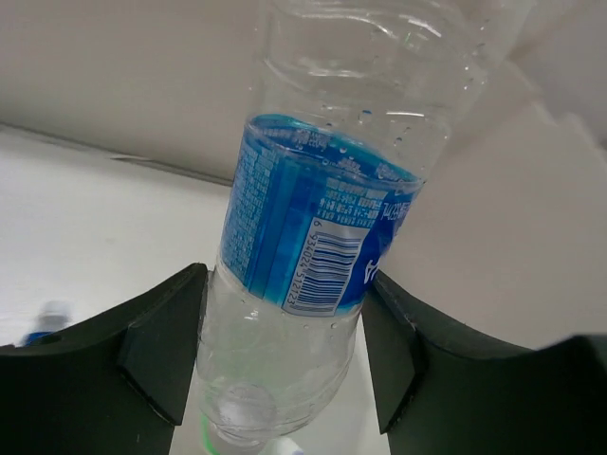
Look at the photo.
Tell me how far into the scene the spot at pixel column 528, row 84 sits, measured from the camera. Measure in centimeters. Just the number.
74.6
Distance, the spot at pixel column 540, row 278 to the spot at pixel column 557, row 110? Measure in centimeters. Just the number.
33.7
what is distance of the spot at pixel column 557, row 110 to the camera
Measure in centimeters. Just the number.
73.7
